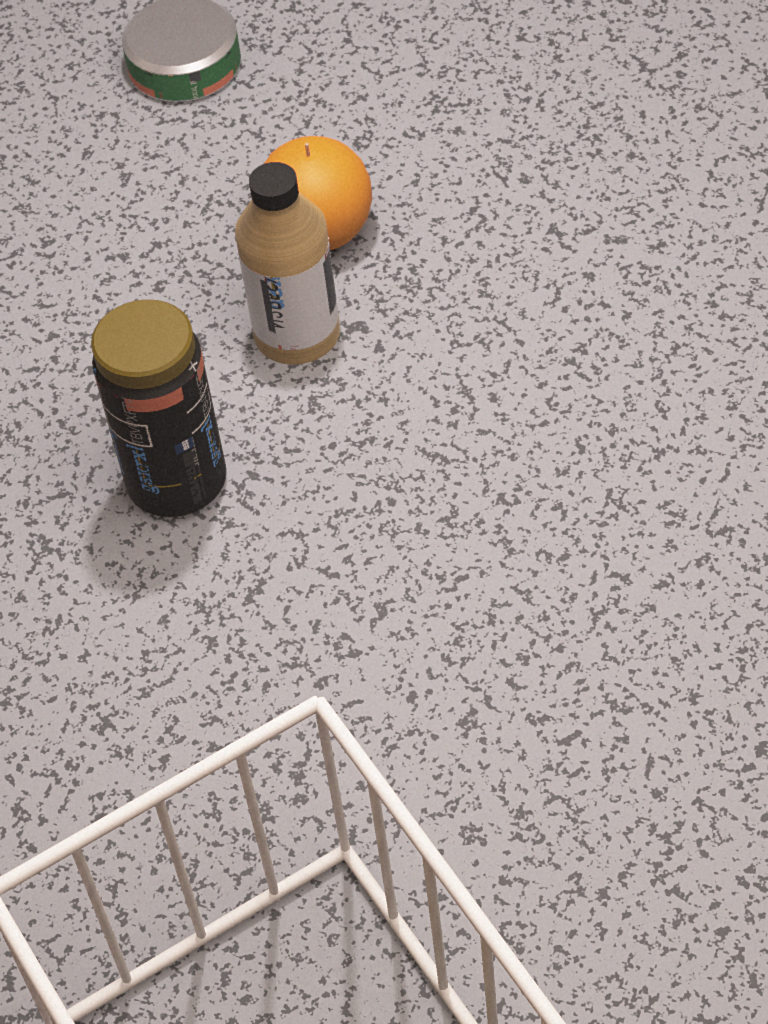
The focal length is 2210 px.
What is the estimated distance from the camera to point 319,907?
4.043 ft

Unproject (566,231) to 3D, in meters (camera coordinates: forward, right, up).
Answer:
(1.523, 0.126, 0.193)

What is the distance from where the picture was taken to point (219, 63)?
1610mm

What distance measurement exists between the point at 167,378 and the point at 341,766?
9.79 inches

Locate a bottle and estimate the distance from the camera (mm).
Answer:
(287, 269), 1395 mm

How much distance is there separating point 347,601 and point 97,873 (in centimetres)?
22.8

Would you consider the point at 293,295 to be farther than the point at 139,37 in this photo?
No

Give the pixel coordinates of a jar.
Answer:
(158, 407)

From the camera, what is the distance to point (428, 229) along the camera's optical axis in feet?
5.031

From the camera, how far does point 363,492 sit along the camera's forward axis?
1402mm

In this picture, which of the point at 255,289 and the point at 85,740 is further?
the point at 255,289

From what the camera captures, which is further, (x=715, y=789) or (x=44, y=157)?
(x=44, y=157)

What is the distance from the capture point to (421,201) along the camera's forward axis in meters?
1.550

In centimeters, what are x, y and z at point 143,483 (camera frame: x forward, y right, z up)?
(137.1, -14.9, 1.8)

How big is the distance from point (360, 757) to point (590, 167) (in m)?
0.612

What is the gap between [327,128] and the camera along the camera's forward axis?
5.250 ft

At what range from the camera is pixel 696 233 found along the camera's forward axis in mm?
1513

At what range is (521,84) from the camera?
1613 mm

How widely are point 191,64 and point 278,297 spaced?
0.272 meters
